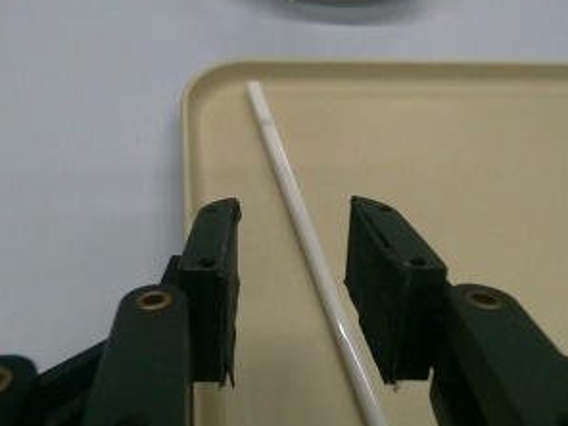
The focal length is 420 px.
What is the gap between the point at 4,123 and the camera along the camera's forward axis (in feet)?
0.60

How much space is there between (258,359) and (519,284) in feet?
0.36

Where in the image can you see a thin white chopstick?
(296, 196)

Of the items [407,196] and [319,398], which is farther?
[407,196]

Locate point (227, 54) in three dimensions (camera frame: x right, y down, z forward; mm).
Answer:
(-33, -93, 240)

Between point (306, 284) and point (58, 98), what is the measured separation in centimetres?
15.2

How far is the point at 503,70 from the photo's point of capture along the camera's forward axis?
0.814 ft

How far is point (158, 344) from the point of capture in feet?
0.19

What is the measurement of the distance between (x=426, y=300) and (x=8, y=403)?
0.213ft

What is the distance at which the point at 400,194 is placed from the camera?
7.50 inches

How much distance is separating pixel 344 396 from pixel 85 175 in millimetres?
134

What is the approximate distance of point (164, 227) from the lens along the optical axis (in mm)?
163

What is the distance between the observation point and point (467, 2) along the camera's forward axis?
322mm

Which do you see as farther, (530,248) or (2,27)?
(2,27)

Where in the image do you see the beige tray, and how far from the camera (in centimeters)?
(517, 171), 21.2 centimeters

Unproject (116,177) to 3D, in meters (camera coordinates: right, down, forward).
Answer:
(-0.073, -0.015, 0.174)

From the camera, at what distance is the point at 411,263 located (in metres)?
0.08

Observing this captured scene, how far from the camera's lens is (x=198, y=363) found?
0.08 meters

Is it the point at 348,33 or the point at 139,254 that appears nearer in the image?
the point at 139,254
